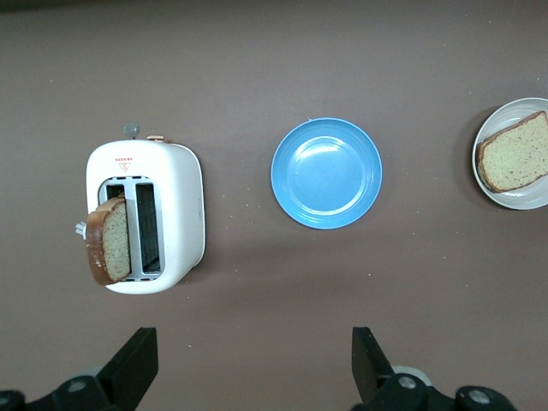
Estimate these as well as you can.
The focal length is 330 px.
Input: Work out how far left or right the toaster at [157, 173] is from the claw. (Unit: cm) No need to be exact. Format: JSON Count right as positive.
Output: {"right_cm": -16}
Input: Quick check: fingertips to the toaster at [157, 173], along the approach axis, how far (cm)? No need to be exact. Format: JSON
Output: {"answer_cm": 30}
